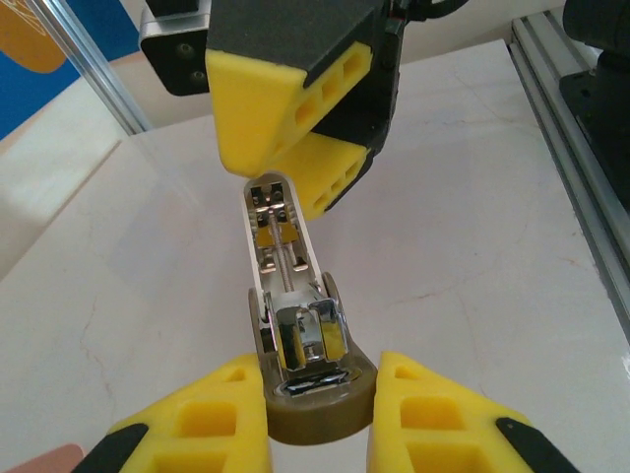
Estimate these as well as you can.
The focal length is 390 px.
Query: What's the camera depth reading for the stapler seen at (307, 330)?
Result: 9.0 cm
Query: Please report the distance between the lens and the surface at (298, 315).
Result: 9.1 cm
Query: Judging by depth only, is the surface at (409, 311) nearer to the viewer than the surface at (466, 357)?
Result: No
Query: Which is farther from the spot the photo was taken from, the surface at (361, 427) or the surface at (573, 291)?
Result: The surface at (573, 291)
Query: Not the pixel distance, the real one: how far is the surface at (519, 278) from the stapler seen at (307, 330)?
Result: 24.5 cm
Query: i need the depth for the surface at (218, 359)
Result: 32.4 cm
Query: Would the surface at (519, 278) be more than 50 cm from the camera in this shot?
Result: No
